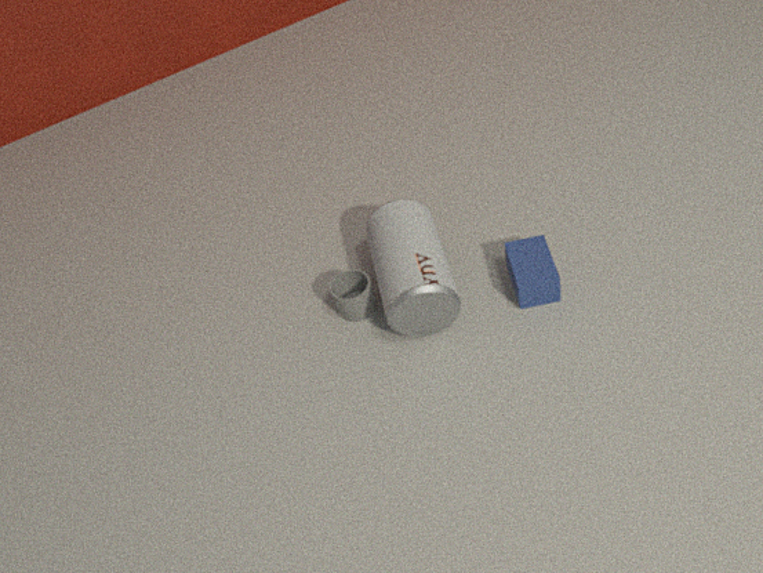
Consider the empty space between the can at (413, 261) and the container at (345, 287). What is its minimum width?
0.7 cm

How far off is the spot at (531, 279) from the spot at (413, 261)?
10.6 cm

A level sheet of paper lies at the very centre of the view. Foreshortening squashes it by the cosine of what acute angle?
43 degrees

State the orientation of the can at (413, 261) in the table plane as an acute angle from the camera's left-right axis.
80 degrees

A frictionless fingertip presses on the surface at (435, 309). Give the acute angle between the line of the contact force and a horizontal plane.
0 degrees

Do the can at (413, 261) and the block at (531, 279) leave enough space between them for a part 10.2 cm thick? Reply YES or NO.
NO

